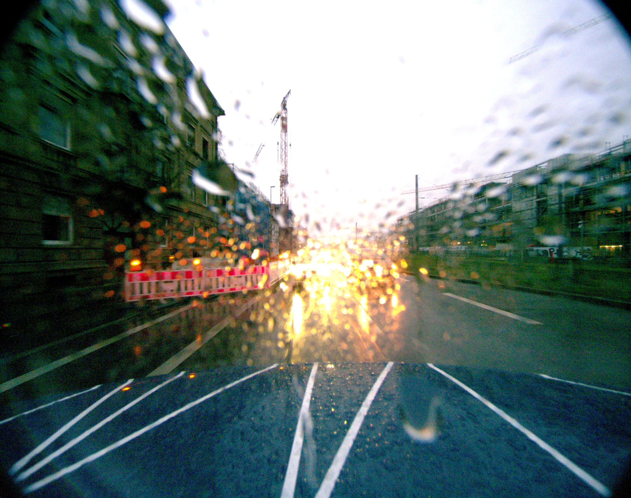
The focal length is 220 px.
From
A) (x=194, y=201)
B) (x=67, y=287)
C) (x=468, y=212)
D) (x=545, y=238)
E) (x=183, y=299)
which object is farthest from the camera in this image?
(x=468, y=212)

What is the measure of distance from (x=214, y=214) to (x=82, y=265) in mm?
12253

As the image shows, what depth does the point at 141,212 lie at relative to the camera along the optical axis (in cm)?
1168

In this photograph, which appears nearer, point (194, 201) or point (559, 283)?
point (559, 283)

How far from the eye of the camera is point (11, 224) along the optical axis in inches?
268

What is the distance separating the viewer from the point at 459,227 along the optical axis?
73.5 m

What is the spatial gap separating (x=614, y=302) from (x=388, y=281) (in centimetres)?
648

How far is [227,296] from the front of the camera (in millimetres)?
7856

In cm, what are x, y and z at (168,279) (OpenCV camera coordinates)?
(-474, 90, 709)

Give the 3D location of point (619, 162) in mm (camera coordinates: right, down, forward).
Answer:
(48853, -14309, 35720)

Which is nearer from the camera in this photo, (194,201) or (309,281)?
(309,281)

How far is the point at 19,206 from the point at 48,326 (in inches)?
188

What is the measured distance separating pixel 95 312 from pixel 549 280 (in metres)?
19.4

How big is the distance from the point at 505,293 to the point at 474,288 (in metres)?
1.19

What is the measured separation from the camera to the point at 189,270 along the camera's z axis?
11.9m

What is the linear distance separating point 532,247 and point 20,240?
64598 mm

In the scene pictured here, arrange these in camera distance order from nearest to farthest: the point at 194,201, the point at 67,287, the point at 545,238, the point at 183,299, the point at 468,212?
the point at 183,299 < the point at 67,287 < the point at 194,201 < the point at 545,238 < the point at 468,212

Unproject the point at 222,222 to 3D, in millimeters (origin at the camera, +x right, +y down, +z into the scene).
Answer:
(-9373, -2909, 22041)

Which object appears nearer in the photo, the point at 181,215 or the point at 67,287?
the point at 67,287

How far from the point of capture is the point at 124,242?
1157 centimetres

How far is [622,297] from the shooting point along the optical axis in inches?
277

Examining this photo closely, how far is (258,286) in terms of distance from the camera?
842cm

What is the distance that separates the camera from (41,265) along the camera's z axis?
753cm
